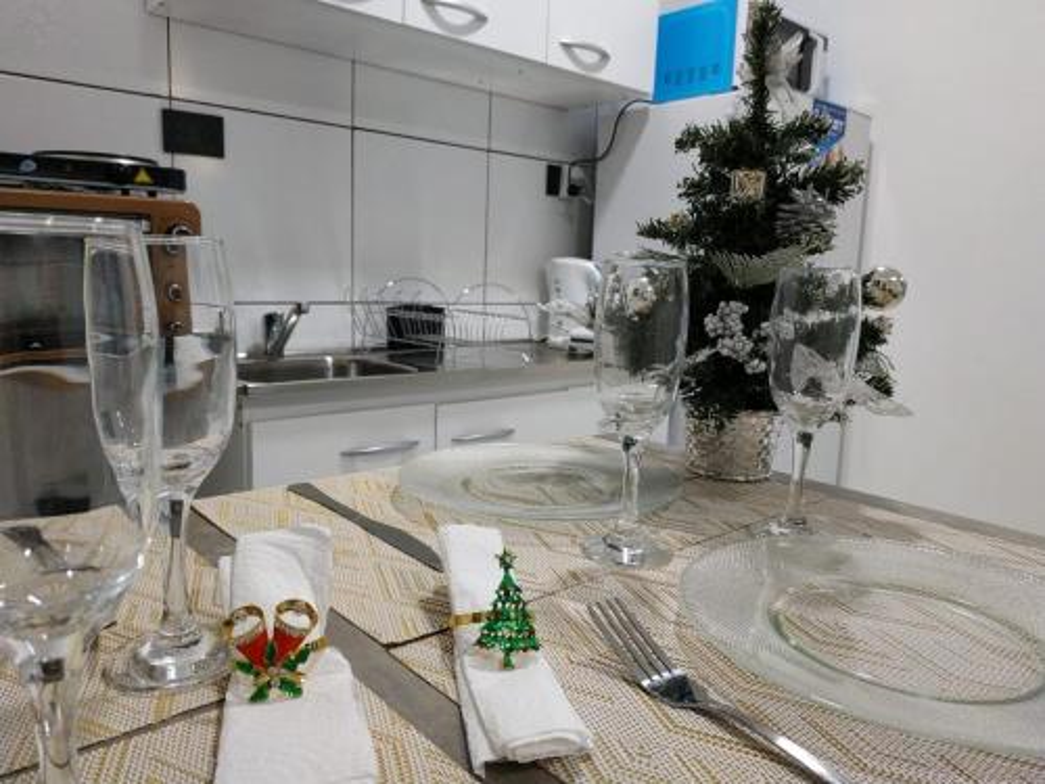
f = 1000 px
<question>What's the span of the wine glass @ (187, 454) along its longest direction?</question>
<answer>0.213 m.</answer>
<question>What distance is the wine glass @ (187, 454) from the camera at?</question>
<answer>0.476 m.</answer>
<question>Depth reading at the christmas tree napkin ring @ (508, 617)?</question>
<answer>0.476 m.</answer>
